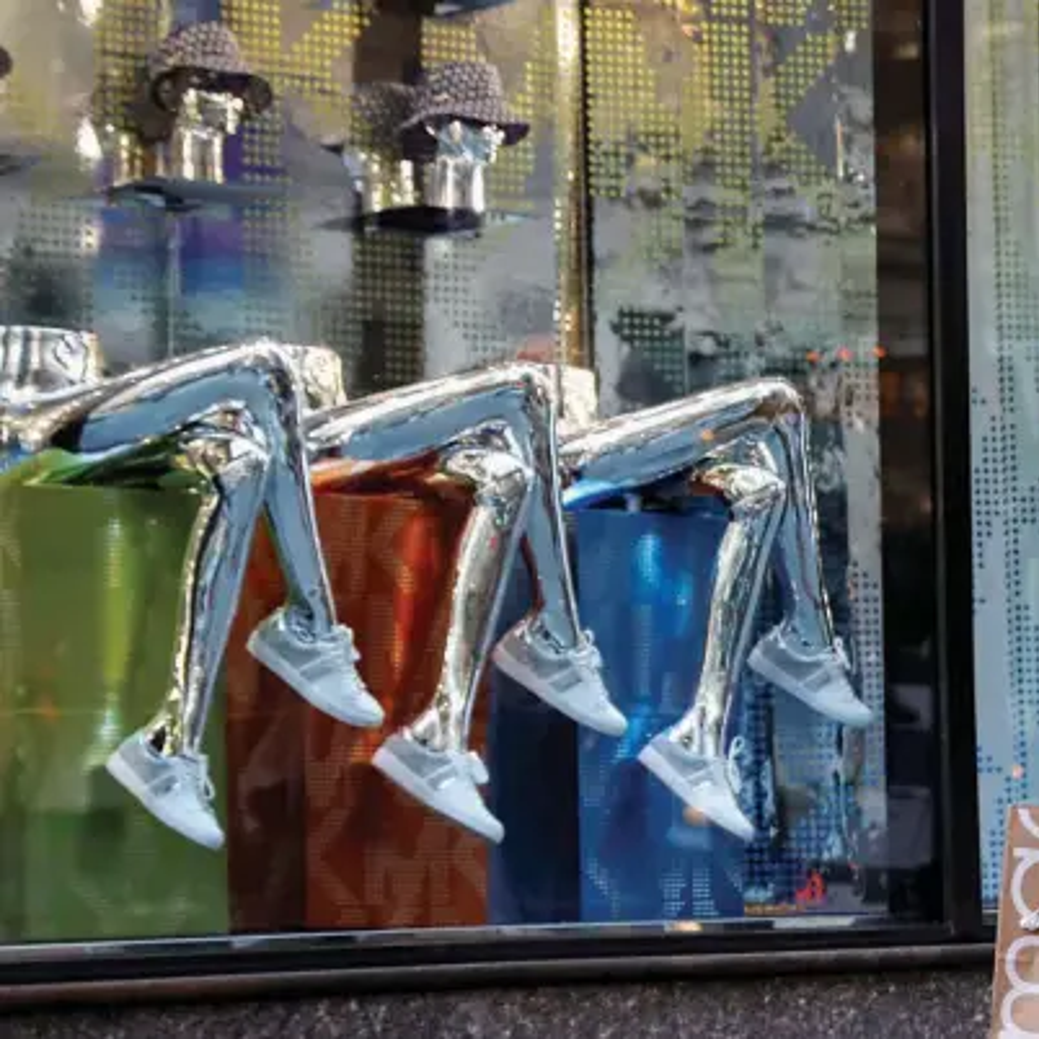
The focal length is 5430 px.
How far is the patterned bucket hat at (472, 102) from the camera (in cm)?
1101.1
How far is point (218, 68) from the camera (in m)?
10.523
